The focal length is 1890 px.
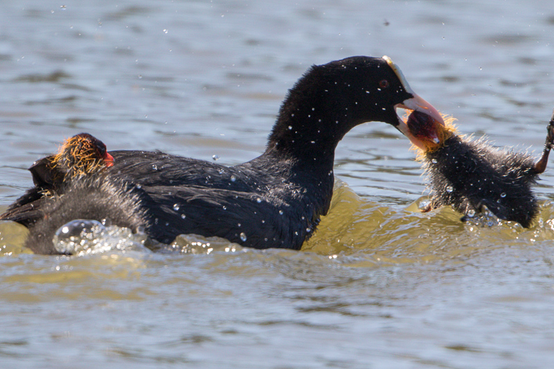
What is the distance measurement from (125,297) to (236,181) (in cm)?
171

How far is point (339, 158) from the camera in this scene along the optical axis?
14179mm

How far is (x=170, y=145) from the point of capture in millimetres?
14163

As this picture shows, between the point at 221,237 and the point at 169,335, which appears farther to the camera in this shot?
the point at 221,237

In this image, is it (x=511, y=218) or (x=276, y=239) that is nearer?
(x=276, y=239)

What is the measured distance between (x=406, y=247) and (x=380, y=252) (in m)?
0.28

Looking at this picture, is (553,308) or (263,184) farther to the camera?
(263,184)

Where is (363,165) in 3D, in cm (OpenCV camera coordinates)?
(63, -14, 1387)

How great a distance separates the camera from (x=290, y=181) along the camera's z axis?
9.79m

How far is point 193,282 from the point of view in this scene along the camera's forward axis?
7830mm

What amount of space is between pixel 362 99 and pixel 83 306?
3690 millimetres

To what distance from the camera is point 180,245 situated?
817cm

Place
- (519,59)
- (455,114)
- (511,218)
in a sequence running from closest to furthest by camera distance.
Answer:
1. (511,218)
2. (455,114)
3. (519,59)

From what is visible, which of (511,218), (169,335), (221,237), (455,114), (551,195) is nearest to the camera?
(169,335)

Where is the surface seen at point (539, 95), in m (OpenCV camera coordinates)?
(2.32, -0.79, 16.72)

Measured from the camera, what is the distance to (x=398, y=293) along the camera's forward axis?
25.9 ft

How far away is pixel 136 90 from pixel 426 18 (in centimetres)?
635

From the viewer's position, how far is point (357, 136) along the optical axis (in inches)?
609

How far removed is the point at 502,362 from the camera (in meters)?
6.43

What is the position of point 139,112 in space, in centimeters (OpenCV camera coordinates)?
(-114, -60, 1565)

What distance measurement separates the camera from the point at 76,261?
7997 millimetres

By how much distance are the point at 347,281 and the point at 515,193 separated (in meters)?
2.62

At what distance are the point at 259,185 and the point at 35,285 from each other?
2025 mm
